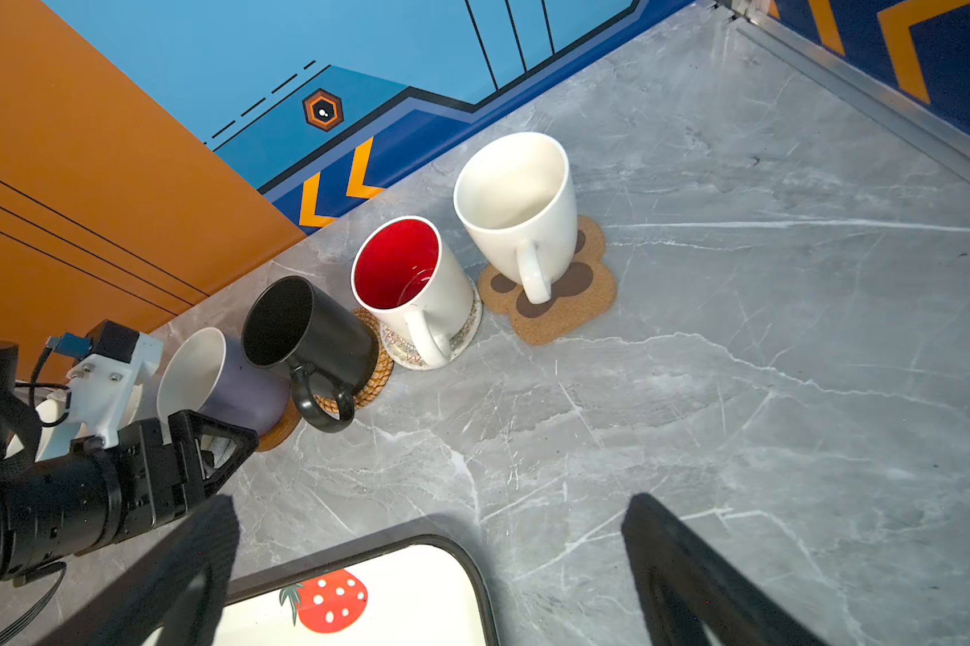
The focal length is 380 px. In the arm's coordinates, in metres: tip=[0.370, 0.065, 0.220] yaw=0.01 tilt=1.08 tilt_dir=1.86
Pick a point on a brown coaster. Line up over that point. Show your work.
Brown coaster: at (583, 293)
Where the gripper would land: (574, 532)
Error right in the image: about 0.039 m
Error up in the image: about 0.159 m
Image right, in the arm's axes = (cos(yaw), sin(yaw)) = (cos(0.01), sin(0.01)) = (1.000, 0.010)
Image up, in the arm's axes = (-sin(yaw), cos(yaw)) = (-0.010, 1.000)
Move = error right * image right + error up * image up = 0.039 * (1.000, 0.010) + 0.159 * (-0.010, 1.000) = (0.037, 0.159) m
Goal = tip + move = (0.370, 0.065) + (0.037, 0.159) = (0.407, 0.224) m
Distance to move = sqrt(0.037^2 + 0.159^2) = 0.163 m
Lined up before the move (within 0.02 m)? 0.163 >= 0.02, so no
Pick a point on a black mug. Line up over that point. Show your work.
Black mug: at (306, 338)
Where the gripper would land: (574, 532)
Error right in the image: about -0.165 m
Error up in the image: about 0.126 m
Image right, in the arm's axes = (cos(yaw), sin(yaw)) = (cos(0.01), sin(0.01)) = (1.000, 0.010)
Image up, in the arm's axes = (-sin(yaw), cos(yaw)) = (-0.010, 1.000)
Move = error right * image right + error up * image up = -0.165 * (1.000, 0.010) + 0.126 * (-0.010, 1.000) = (-0.166, 0.124) m
Goal = tip + move = (0.370, 0.065) + (-0.166, 0.124) = (0.204, 0.189) m
Distance to move = sqrt((-0.166)^2 + 0.124^2) = 0.207 m
Lined up before the move (within 0.02 m)? 0.207 >= 0.02, so no
